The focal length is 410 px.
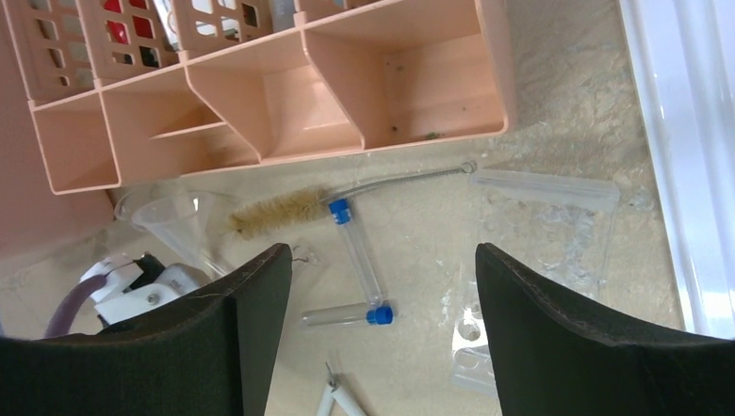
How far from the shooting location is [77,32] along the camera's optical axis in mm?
334

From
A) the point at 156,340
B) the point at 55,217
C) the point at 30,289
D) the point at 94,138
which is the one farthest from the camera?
the point at 30,289

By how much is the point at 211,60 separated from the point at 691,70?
243 mm

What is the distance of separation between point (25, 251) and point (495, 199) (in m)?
0.385

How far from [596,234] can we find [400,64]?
6.24 inches

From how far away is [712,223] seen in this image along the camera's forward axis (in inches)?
7.60

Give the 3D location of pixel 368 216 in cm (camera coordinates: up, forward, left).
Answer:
(-0.6, 29.7, -0.1)

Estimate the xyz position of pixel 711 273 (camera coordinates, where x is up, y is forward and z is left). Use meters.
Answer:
(-0.033, 0.197, -0.175)

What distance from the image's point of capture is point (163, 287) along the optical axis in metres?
0.211

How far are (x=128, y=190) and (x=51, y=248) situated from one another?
8.2 cm

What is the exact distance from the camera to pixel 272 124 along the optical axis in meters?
0.288

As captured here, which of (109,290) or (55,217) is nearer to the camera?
(109,290)

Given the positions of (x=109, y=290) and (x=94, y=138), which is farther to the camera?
(x=94, y=138)

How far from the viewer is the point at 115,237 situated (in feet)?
1.441

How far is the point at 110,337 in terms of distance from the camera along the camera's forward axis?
0.225 ft

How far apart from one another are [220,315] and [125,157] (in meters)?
0.237

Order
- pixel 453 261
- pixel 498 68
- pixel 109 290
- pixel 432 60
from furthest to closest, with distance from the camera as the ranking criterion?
1. pixel 453 261
2. pixel 432 60
3. pixel 109 290
4. pixel 498 68

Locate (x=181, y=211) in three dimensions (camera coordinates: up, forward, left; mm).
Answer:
(-3, 385, 171)

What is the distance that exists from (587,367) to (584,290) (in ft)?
0.651

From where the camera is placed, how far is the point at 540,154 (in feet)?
0.776

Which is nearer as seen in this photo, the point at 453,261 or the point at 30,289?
the point at 453,261

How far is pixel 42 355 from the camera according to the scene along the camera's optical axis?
4.6 centimetres

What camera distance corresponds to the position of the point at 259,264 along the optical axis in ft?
0.399
